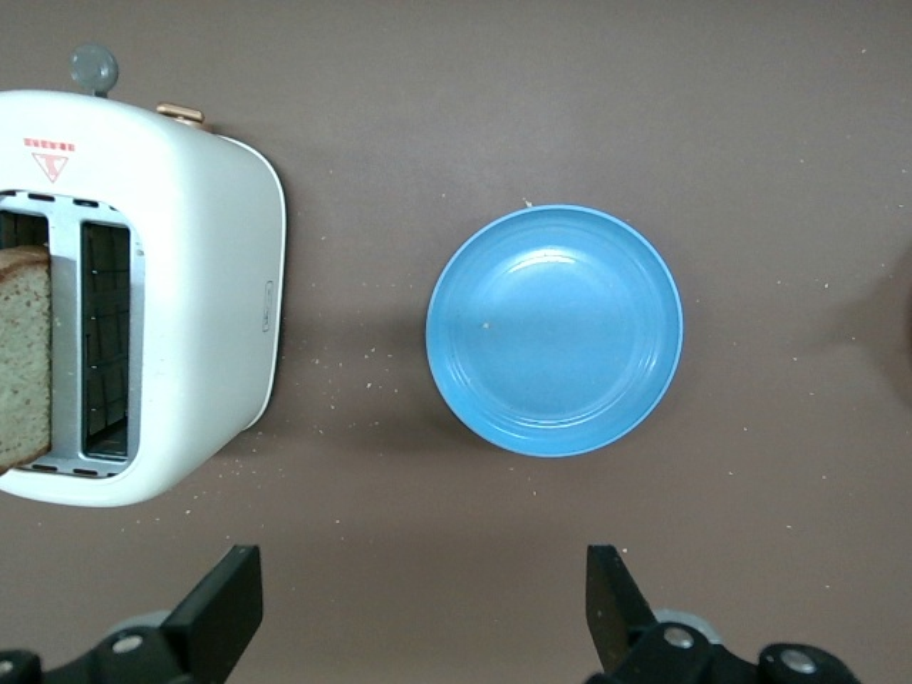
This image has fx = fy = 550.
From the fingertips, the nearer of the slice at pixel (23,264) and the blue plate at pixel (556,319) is the slice.
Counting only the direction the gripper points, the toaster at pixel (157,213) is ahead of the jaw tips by 12.2 centimetres.
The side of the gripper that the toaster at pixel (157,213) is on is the left.
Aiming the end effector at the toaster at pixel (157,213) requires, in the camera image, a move up.
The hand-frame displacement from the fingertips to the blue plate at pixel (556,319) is 8.6 centimetres to the right, 6.0 centimetres up and 28.5 centimetres forward.
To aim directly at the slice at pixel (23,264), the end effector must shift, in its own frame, up.
